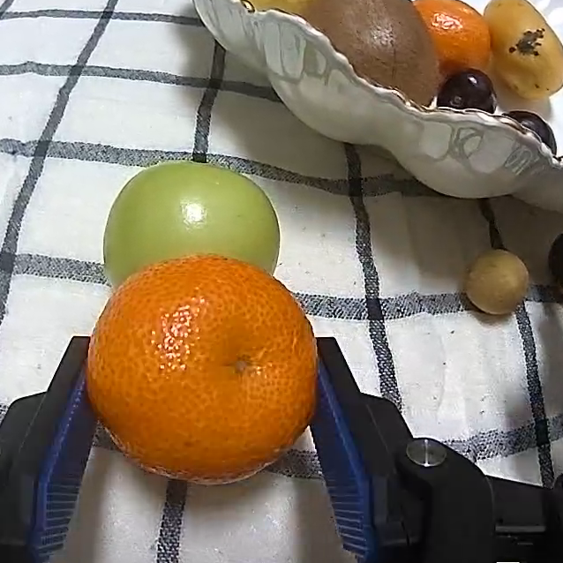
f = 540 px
If a radar at the camera scanned the scene, which of the large orange mandarin near <200, 367> or the green apple would give the shorter echo delay? the large orange mandarin
Scanning the image right to left, which of the kiwi or the green apple would the arm reach last? the green apple
In standard image pixel coordinates, would the check x(the kiwi) > x(the large orange mandarin near <200, 367>) pass? yes
If the rule is 'grab the kiwi unless it is closer to the camera than the large orange mandarin near <200, 367>', should the kiwi be grabbed? yes
